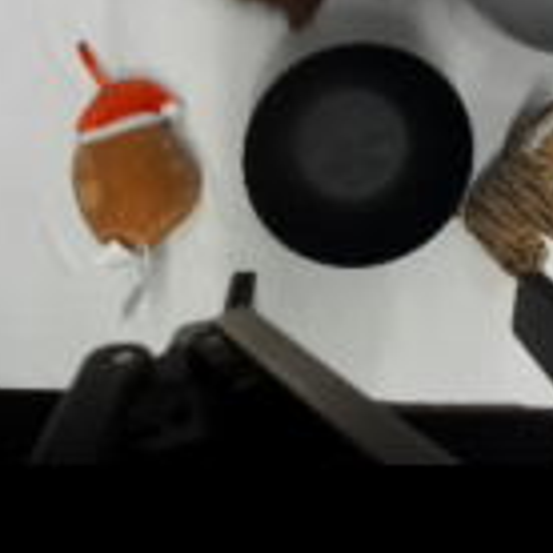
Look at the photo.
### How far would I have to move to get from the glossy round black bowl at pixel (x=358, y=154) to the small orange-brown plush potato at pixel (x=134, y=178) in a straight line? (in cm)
About 18.9 cm.

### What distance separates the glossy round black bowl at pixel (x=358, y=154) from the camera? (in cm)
Approximately 41.4 cm.

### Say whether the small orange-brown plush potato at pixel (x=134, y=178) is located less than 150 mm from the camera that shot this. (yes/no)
No

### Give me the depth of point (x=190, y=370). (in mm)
108 mm, roughly.

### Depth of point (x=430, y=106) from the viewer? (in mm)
Its depth is about 366 mm.

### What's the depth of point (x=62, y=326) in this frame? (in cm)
Somewhere near 51.5 cm.

